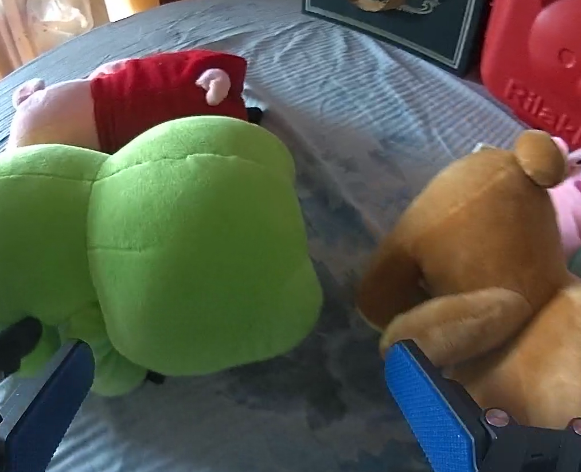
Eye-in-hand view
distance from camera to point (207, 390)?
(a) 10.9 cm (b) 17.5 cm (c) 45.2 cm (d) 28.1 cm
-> b
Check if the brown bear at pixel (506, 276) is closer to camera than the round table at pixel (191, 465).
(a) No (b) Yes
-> b
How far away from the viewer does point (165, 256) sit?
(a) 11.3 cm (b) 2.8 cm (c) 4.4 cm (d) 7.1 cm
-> a
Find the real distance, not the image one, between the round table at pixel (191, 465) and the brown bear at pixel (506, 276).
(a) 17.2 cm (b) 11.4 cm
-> a
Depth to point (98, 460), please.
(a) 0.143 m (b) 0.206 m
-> a
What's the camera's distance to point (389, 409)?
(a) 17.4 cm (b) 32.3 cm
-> a
